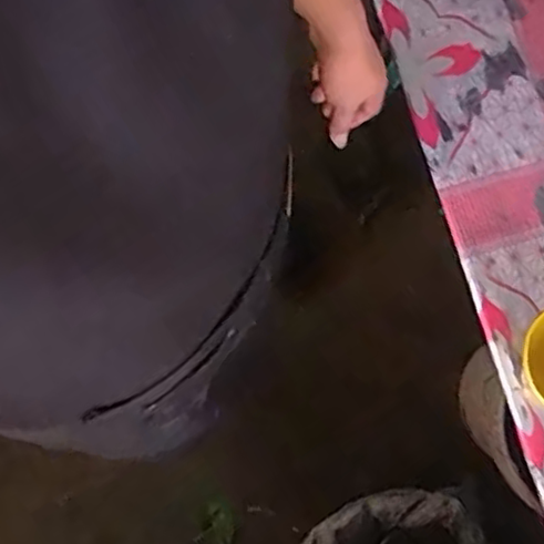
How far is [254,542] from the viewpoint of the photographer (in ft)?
4.59

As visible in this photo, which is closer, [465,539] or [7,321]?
[7,321]

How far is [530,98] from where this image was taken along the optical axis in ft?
2.51

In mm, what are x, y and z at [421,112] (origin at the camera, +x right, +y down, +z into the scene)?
(164, -175, 763)

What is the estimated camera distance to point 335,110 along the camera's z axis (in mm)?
721

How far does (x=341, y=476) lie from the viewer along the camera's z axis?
4.733 ft

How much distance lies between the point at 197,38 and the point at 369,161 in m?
1.28

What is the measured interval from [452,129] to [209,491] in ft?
3.17

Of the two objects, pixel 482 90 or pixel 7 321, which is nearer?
pixel 7 321

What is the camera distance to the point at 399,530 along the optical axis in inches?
51.37

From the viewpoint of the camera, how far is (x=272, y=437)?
149.4 centimetres

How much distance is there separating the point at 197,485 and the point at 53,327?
121.8cm

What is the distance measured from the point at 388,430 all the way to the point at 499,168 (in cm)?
83.5

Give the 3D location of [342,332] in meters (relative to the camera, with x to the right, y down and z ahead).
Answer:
(0.154, 0.129, 1.548)

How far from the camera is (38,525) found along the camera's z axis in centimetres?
141.5

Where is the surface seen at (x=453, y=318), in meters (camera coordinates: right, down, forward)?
(0.377, 0.095, 1.478)

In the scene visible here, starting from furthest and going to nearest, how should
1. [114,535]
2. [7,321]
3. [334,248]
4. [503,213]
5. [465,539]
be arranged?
[334,248], [114,535], [465,539], [503,213], [7,321]

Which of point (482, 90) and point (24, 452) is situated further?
point (24, 452)

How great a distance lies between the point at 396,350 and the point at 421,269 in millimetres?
179

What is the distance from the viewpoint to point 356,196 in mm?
1564

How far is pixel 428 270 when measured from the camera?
4.935 ft

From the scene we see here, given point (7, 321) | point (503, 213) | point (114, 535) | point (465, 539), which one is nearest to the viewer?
point (7, 321)

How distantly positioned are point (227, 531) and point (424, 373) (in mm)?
495
